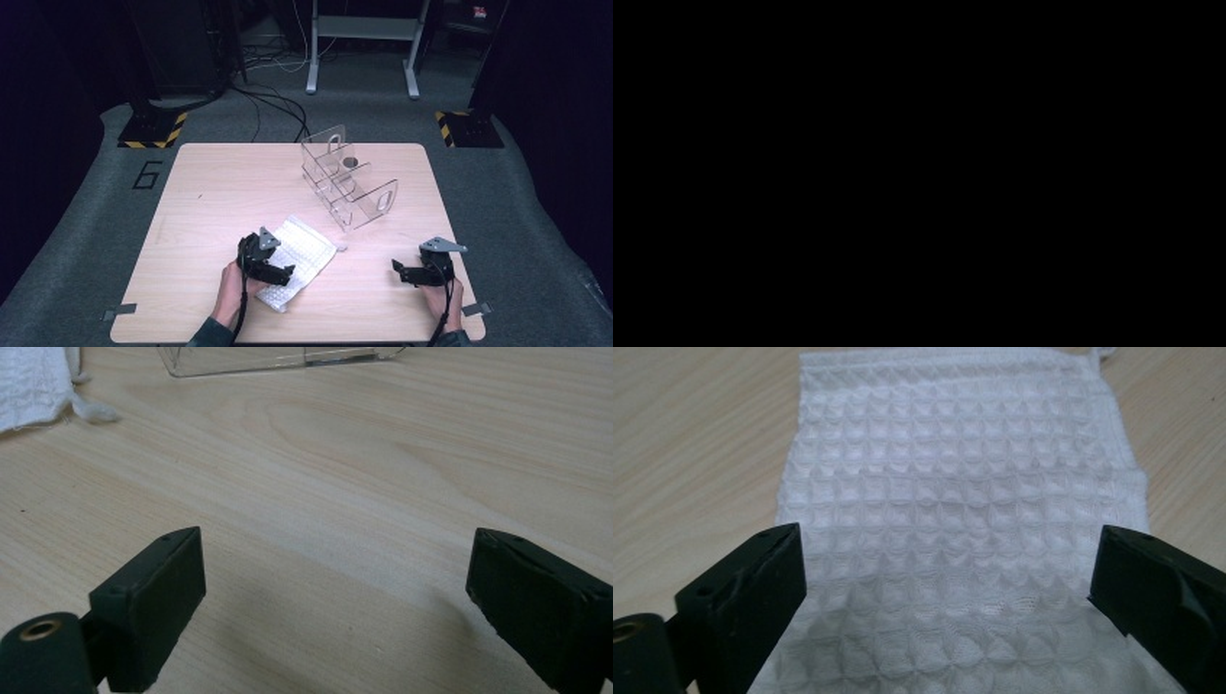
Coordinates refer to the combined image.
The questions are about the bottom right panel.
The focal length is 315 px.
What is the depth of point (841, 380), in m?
0.174
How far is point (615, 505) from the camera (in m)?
0.147
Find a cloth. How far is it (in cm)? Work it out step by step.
Position in the image: (960, 492)
Opposite edges: (775, 520), (1147, 520)
Span in pixels = 1147 - 775 = 372 px
Physical span ≈ 16.4 cm
Distance from the camera = focal length · physical span / span in pixels = 315 · 16.4 / 372 = 13.9 cm
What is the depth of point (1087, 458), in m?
0.148
